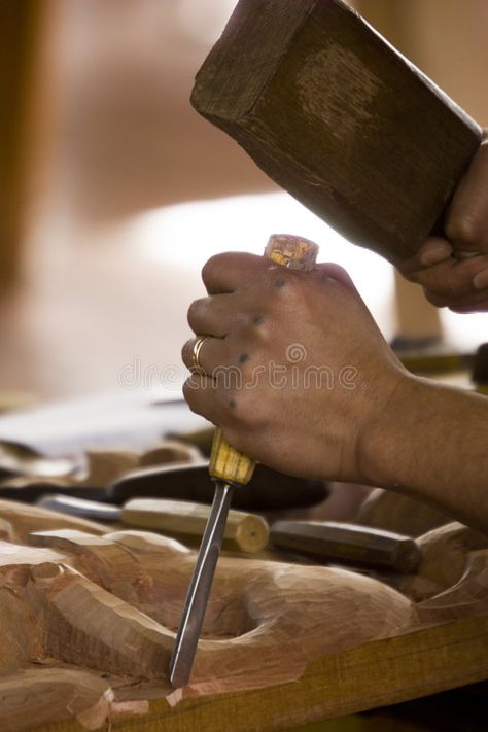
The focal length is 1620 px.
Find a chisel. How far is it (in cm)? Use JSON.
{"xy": [225, 482], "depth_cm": 84.7}
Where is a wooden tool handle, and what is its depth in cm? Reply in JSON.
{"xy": [221, 448], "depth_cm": 85.5}
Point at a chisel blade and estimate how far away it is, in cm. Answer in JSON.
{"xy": [199, 588], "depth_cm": 83.8}
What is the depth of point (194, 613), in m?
0.83
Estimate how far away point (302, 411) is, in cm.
85.8
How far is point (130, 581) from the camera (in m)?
0.95
